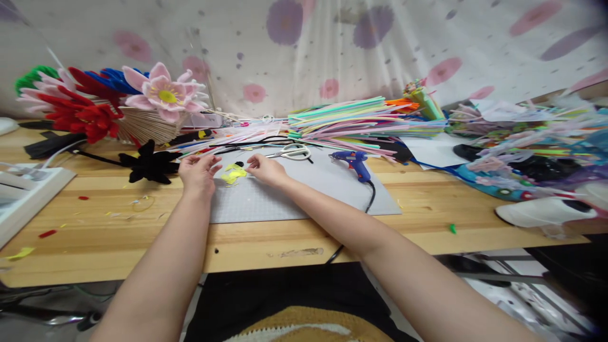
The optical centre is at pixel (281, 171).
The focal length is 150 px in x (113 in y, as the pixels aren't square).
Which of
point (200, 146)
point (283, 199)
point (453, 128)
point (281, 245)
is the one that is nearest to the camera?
point (281, 245)

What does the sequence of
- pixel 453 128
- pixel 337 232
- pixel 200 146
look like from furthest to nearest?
pixel 453 128 > pixel 200 146 > pixel 337 232

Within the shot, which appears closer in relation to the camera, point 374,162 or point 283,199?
point 283,199

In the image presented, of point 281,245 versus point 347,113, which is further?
point 347,113

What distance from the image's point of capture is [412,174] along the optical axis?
0.442 meters

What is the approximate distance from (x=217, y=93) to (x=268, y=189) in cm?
45.7

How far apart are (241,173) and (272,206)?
5.52 inches

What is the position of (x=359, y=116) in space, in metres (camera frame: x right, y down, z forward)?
(0.237, -0.222, 0.460)

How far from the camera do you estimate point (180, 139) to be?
476mm

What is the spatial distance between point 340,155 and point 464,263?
1313 mm

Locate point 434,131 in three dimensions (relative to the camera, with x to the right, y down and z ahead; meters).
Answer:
(0.490, -0.168, 0.485)

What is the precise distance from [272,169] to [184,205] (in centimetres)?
17.1

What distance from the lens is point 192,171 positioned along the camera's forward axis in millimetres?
271

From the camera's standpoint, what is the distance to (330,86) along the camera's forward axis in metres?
0.506

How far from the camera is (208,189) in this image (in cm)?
28.4

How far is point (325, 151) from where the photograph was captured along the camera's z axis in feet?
1.562

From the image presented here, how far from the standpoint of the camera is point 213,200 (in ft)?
1.098

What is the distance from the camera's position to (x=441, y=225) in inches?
12.91

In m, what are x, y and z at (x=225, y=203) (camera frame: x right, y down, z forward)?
(-0.123, 0.094, 0.331)

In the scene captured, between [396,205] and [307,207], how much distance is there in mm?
240

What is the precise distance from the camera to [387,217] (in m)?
0.334

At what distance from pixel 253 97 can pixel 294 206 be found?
494mm

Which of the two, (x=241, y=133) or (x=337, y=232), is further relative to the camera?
(x=241, y=133)
